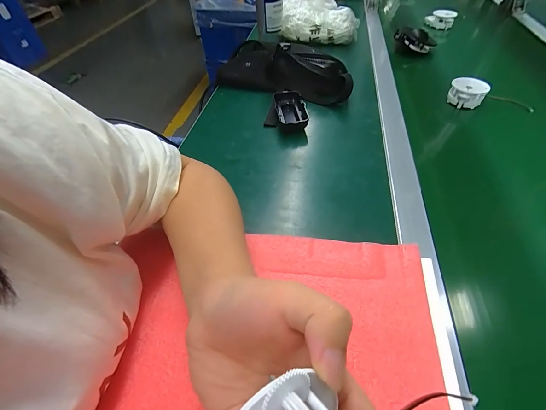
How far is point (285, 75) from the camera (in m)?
0.58
